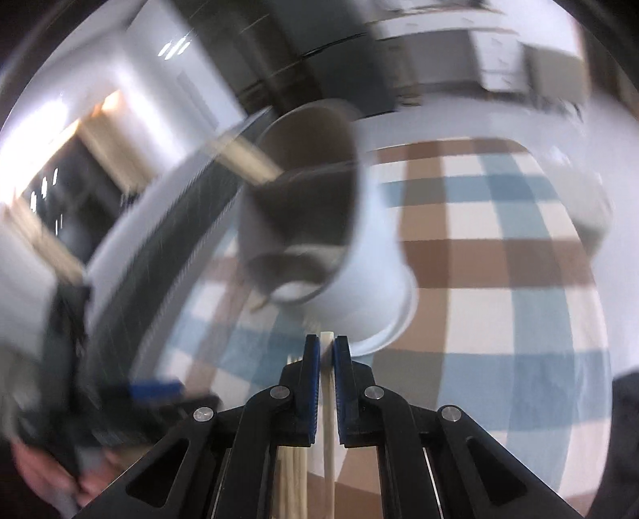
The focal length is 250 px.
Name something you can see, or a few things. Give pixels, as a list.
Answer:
- holder (361, 281)

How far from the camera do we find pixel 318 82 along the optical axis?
5.011ft

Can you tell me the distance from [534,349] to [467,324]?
77 millimetres

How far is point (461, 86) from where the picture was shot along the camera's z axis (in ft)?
4.968

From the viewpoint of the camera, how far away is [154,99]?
1802mm

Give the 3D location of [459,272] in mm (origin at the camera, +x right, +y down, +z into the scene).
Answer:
(154, 12, 244)

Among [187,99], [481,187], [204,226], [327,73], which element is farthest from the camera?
[187,99]

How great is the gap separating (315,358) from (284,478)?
189 mm

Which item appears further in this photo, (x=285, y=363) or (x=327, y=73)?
(x=327, y=73)

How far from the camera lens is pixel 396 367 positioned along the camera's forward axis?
0.212 meters

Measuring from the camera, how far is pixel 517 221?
24.4 centimetres

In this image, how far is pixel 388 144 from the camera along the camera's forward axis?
1267 millimetres

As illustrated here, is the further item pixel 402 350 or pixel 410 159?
pixel 410 159

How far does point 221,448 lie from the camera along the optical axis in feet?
0.194

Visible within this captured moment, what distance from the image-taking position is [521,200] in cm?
25.9

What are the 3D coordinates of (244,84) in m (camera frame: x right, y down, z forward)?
(-0.675, -1.581, 1.765)

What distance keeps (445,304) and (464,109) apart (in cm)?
171.4

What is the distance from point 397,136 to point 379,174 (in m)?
1.106
